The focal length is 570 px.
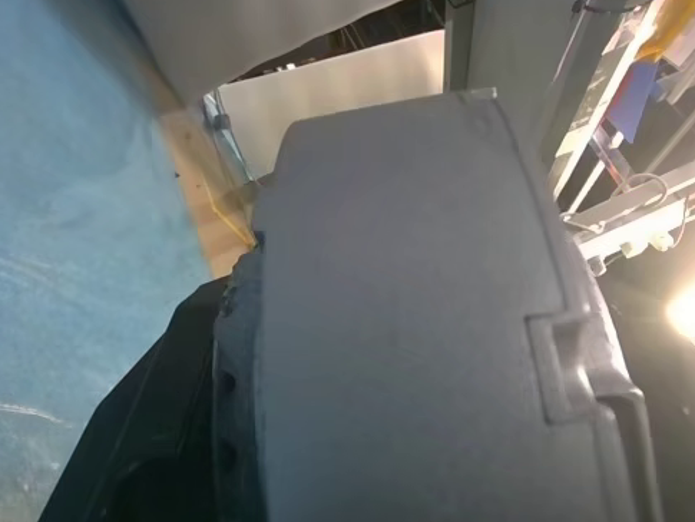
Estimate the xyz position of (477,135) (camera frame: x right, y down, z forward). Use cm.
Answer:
(1.7, -1.6, 7.2)

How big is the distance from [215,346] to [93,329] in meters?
0.23

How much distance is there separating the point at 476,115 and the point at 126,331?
0.905 feet

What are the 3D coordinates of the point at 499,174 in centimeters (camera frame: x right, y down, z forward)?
(1.9, -1.0, 6.8)

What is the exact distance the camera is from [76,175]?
1.101ft

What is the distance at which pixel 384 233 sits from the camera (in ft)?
0.21

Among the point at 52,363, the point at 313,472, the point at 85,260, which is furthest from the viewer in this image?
the point at 85,260

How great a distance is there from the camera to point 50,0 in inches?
17.38

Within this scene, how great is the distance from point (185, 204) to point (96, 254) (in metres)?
0.27

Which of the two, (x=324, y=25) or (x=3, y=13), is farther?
(x=324, y=25)

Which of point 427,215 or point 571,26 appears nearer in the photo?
point 427,215

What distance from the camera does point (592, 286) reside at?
0.206 ft

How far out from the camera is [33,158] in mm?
293

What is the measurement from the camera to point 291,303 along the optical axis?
63 mm

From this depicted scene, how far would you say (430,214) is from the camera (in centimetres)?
6.6

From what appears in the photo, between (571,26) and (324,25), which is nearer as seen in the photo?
(571,26)

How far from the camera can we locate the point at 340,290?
63 millimetres

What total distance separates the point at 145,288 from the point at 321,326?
1.071 feet

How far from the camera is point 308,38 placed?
847mm

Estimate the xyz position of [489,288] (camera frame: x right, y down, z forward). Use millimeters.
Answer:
(15, 3, 61)

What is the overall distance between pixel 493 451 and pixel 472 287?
0.02 m

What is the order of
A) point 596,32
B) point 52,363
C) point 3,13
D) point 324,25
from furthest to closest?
point 324,25
point 596,32
point 3,13
point 52,363

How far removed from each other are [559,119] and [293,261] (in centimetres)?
65.6
